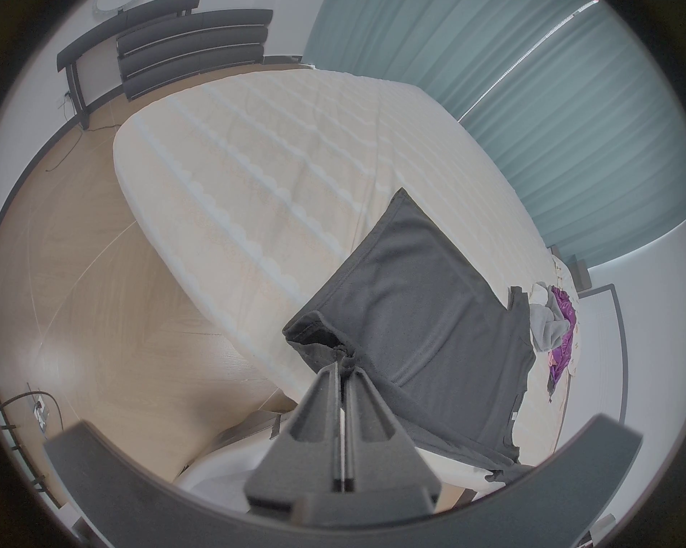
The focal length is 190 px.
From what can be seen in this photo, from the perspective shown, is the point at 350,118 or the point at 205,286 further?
the point at 350,118

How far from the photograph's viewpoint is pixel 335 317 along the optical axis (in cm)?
20.4

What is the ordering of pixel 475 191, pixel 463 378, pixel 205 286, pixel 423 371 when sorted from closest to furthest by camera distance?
pixel 205 286
pixel 423 371
pixel 463 378
pixel 475 191

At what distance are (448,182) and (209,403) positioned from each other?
3.050ft

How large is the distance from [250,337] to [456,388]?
0.304m

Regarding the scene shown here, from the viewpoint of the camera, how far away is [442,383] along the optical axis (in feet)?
0.752

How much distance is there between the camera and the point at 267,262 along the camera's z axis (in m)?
0.197

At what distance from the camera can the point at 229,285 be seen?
17.7cm

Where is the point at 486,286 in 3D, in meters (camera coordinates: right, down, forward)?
(0.311, 0.027, 0.344)

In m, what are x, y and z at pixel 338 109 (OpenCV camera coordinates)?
(-0.010, -0.382, 0.348)

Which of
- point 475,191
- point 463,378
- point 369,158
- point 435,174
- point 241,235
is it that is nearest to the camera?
point 241,235

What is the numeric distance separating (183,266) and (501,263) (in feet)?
2.192

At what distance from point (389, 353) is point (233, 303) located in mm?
184

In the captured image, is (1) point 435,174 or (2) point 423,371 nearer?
(2) point 423,371

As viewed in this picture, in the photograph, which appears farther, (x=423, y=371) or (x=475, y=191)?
(x=475, y=191)

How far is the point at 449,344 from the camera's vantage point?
0.255 meters

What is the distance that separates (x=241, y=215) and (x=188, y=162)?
4.90 inches

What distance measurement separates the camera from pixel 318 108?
1.058 ft

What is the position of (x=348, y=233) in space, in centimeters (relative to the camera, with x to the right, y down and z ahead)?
(0.8, -5.5, 24.9)

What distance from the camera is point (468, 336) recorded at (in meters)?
0.278

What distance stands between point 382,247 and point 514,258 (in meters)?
0.563

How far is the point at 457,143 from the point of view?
0.606m

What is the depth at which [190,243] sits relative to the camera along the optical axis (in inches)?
6.67
